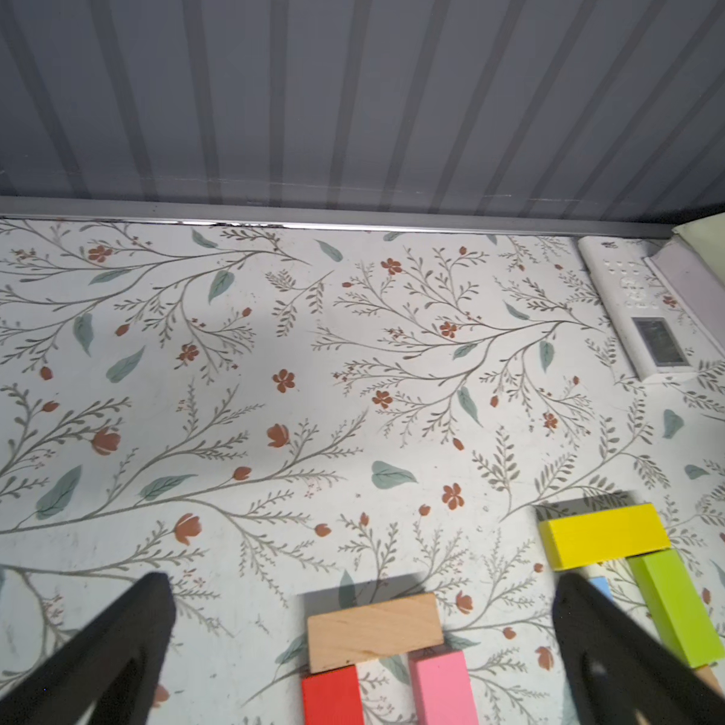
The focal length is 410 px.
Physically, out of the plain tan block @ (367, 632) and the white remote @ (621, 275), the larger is the white remote.
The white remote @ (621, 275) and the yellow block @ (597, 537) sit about 25 cm from each other.
